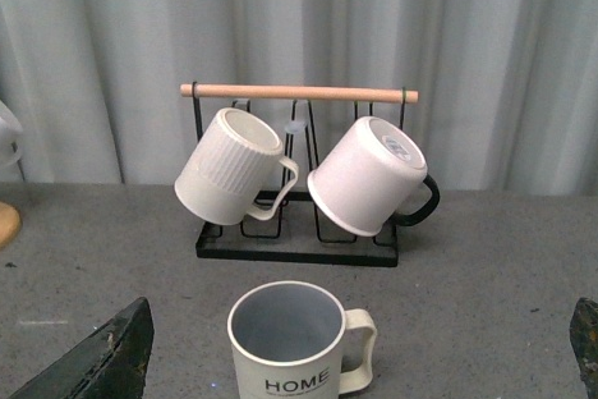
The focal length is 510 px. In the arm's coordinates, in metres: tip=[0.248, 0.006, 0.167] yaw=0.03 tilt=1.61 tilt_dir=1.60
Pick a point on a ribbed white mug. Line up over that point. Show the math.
Ribbed white mug: pixel (288, 325)
Spot straight below the gripper: below the image
Error right in the image: about -0.033 m
Error up in the image: about 0.242 m
Image right, in the arm's axes = (cos(yaw), sin(yaw)) = (cos(0.03), sin(0.03)) = (1.000, 0.030)
Image up, in the arm's axes = (-sin(yaw), cos(yaw)) = (-0.030, 1.000)
Move = error right * image right + error up * image up = -0.033 * (1.000, 0.030) + 0.242 * (-0.030, 1.000) = (-0.040, 0.241) m
Goal = tip + move = (0.248, 0.006) + (-0.040, 0.241) = (0.208, 0.247) m
Distance to move = sqrt((-0.040)^2 + 0.241^2) = 0.244 m
Already lined up (within 0.02 m)? 0.244 >= 0.02, so no
